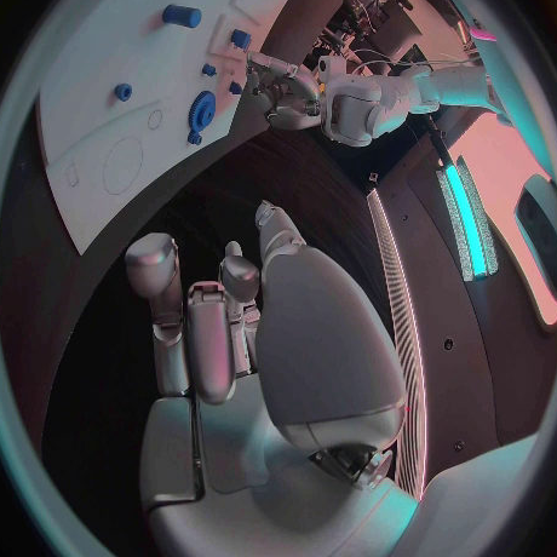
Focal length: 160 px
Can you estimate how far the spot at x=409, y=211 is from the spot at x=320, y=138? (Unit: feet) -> approx 5.3 ft
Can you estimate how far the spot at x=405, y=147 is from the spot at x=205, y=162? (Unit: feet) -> approx 10.7 ft
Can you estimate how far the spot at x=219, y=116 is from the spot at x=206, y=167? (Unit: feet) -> approx 0.4 ft
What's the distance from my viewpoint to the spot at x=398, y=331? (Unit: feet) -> Roughly 4.2 ft from the viewpoint.
